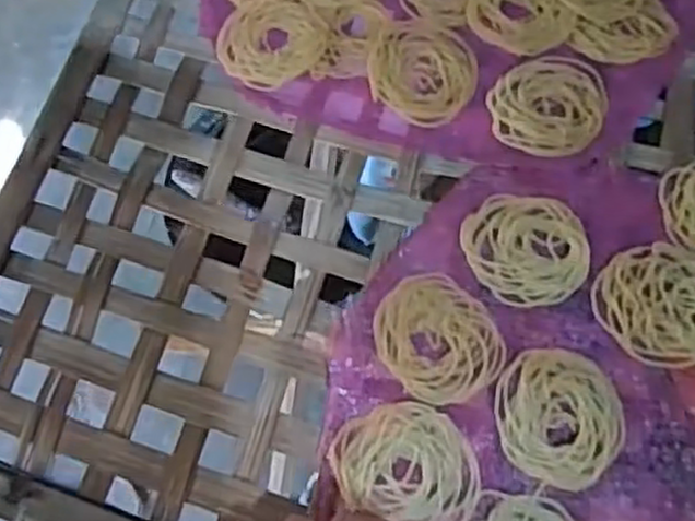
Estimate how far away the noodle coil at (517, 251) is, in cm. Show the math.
Opposite edges: (459, 246), (590, 246)
Real size: about 7.8 cm
Size in pixels = 590 - 459 = 131 px
Focal length: about 830 px
Depth = focal length * real size / size in pixels = 830 * 7.8 / 131 = 49.4 cm
